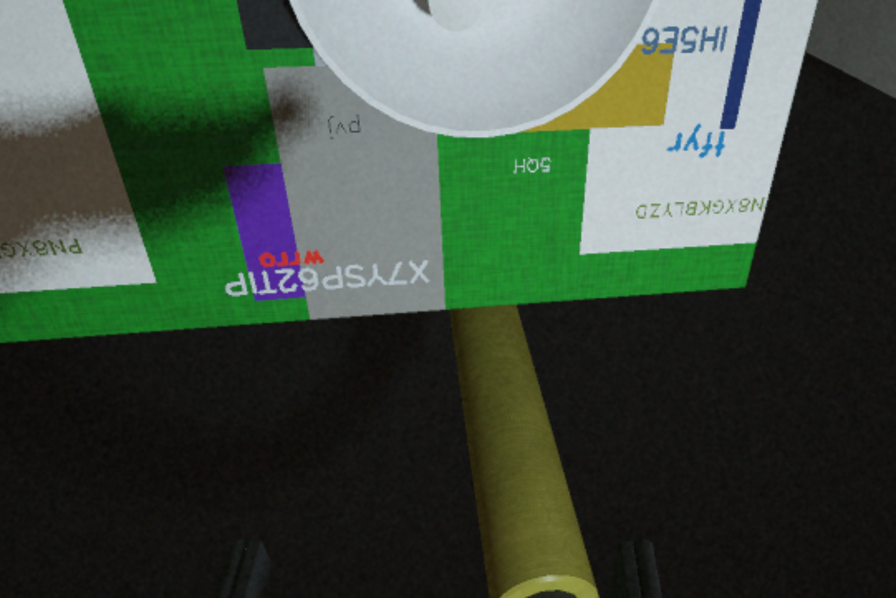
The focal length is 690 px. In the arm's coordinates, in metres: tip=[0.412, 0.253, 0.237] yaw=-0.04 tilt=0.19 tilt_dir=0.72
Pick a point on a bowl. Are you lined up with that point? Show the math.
Bowl: pixel (525, 32)
Where the gripper would land: (405, 111)
Gap right in the image ~ 0.058 m
Gap up in the image ~ 0.025 m
Image right, in the arm's axes = (cos(yaw), sin(yaw)) = (cos(-0.04), sin(-0.04)) = (0.999, -0.040)
Image up, in the arm's axes = (-sin(yaw), cos(yaw)) = (0.040, 0.999)
Move = gap right * image right + gap up * image up = 0.058 * (0.999, -0.040) + 0.025 * (0.040, 0.999) = (0.059, 0.023) m
Target = tip + move = (0.412, 0.253) + (0.059, 0.023) = (0.471, 0.276) m
Length of the move = sqrt(0.059**2 + 0.023**2) = 0.063 m
Lined up (within 0.02 m)? 0.063 >= 0.02, so no
